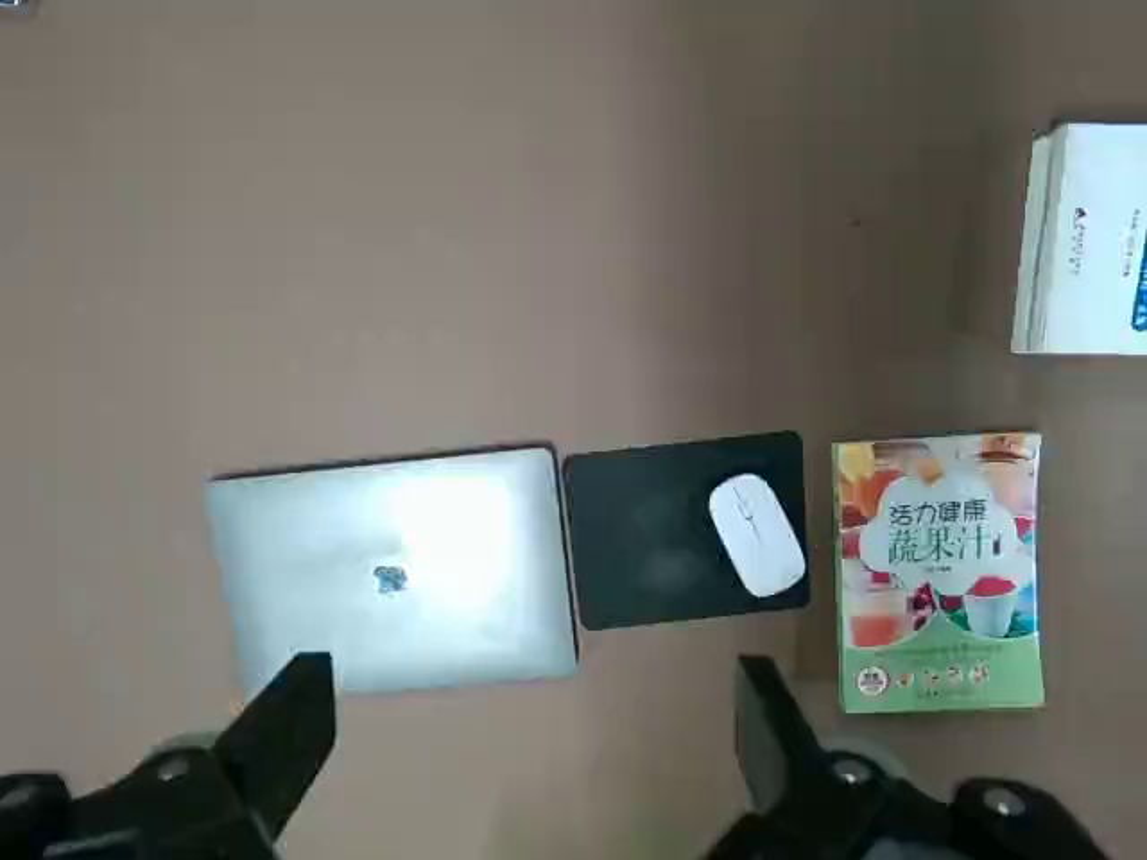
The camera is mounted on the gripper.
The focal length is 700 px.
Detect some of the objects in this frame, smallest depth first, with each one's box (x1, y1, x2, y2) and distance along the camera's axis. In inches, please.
white book: [1013, 124, 1147, 355], 21.0 in
white computer mouse: [710, 473, 806, 597], 23.4 in
green recipe book: [833, 432, 1045, 713], 23.9 in
silver laptop: [208, 448, 577, 692], 24.1 in
black mouse pad: [563, 432, 810, 629], 24.3 in

